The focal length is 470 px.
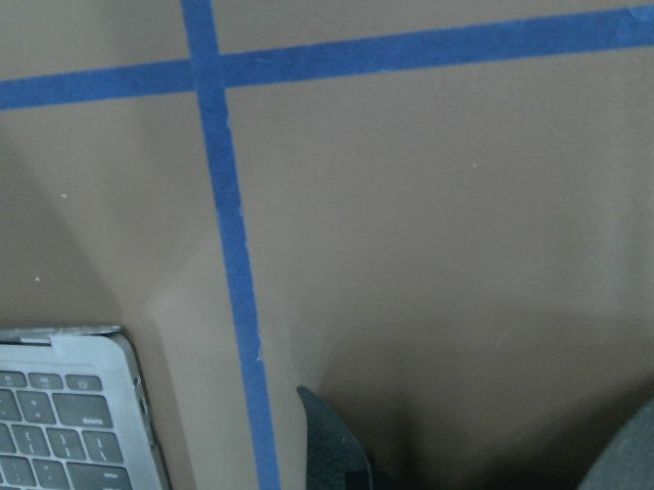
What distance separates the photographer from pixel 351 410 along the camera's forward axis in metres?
0.18

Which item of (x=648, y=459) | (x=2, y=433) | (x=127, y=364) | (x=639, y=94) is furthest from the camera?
(x=2, y=433)

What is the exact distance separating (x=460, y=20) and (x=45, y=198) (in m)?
0.16

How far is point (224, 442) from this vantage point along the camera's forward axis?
0.664ft

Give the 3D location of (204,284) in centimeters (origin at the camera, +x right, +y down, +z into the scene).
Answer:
(-4.6, 1.5, 17.8)

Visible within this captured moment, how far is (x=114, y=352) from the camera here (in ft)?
0.62

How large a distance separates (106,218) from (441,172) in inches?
4.86

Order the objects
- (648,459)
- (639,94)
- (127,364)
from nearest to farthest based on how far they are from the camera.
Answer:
1. (639,94)
2. (648,459)
3. (127,364)

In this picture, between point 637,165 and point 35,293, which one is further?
point 35,293

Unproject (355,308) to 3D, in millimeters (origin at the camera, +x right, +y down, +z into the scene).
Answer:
(10, 23, 168)

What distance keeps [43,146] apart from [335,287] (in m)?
0.12

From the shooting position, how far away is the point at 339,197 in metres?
0.16

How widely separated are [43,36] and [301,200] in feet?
0.34

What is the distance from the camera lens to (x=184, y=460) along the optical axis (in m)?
0.21

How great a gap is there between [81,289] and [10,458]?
10.0 centimetres

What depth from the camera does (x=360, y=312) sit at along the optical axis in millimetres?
168

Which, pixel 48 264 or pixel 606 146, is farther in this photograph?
pixel 48 264

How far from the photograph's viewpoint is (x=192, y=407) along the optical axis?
0.655 feet

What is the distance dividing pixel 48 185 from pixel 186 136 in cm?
6.2

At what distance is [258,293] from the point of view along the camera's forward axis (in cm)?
17.4

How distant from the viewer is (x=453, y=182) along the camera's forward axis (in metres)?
0.15

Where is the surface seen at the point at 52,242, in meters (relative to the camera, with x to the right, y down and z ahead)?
(-0.109, 0.000, 0.187)

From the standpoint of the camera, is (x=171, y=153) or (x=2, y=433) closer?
(x=171, y=153)
